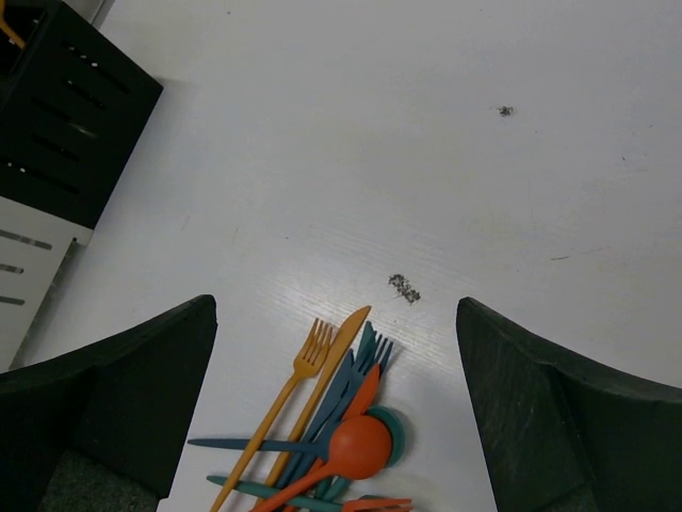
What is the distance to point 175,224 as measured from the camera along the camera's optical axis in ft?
1.414

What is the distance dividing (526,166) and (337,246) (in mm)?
165

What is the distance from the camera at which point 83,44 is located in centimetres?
40.8

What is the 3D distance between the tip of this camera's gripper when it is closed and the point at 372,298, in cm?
19.0

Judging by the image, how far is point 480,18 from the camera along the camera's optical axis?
37.5cm

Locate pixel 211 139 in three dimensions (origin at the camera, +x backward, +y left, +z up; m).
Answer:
(-0.448, 0.149, 0.122)

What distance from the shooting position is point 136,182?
1.535 ft

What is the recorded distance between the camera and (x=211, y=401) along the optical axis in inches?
14.18

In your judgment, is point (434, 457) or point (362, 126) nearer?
point (434, 457)

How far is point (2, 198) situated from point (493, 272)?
0.441m

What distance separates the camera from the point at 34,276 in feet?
1.404

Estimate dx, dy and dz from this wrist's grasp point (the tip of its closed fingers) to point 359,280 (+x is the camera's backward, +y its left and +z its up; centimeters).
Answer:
(-19.6, -1.3, -0.3)

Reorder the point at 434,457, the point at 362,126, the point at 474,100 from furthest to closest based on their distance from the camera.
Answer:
1. the point at 362,126
2. the point at 474,100
3. the point at 434,457

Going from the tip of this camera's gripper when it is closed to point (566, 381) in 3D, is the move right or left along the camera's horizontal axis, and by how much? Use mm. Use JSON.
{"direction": "right", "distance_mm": 46}

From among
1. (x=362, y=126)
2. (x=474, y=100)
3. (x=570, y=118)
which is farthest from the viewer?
(x=362, y=126)

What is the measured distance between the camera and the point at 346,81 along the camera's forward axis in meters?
0.407

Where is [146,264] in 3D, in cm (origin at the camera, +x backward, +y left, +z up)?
(-43.0, 21.1, -1.1)

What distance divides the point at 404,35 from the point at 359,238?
206mm

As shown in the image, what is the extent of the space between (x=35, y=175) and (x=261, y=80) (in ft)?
0.794

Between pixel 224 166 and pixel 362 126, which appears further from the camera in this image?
pixel 224 166

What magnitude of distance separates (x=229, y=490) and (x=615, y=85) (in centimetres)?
42.9

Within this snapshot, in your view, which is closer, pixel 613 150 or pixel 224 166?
pixel 613 150

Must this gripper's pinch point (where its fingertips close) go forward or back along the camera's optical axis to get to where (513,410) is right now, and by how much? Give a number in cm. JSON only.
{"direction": "back", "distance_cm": 5.2}

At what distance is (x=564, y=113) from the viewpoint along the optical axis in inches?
12.81

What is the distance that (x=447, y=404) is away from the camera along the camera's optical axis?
0.296 metres

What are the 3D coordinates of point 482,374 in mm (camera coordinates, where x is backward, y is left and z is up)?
(-120, -38, -35)

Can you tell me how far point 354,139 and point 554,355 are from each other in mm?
323
